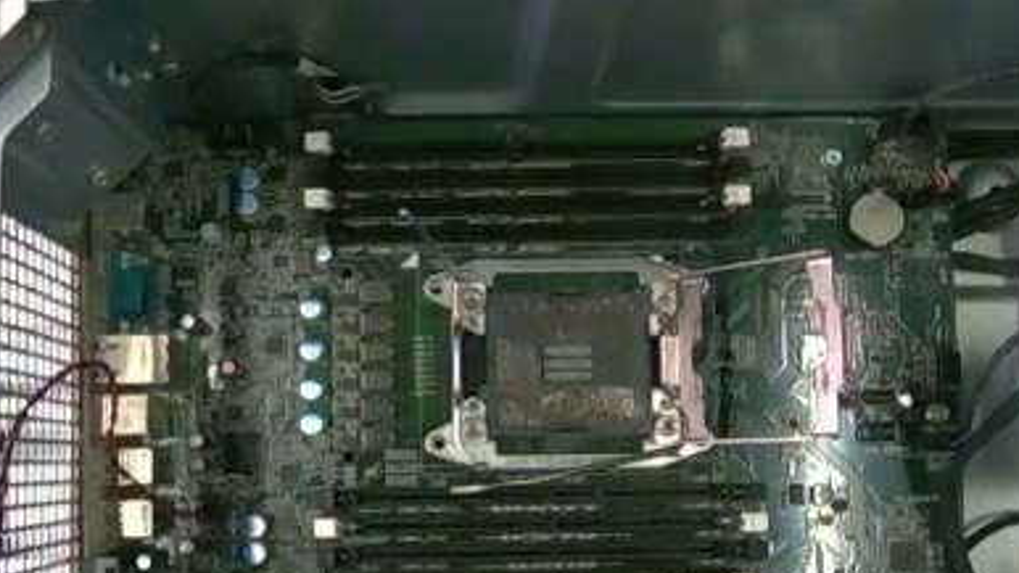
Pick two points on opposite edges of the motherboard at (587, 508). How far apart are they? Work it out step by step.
Actual span ≈ 29.6 cm
Endpoints: (93, 508), (927, 508)
Apparent span = 927 - 93 = 834 px
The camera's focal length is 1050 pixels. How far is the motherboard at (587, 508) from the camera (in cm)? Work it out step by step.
Depth = focal length * actual span / apparent span = 1050 * 29.6 / 834 = 37.3 cm
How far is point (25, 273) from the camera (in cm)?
29.8
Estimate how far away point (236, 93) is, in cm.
35.6
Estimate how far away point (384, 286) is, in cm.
37.5
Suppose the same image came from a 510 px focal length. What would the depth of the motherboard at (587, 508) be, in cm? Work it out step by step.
Depth = focal length * actual span / apparent span = 510 * 29.6 / 834 = 18.1 cm
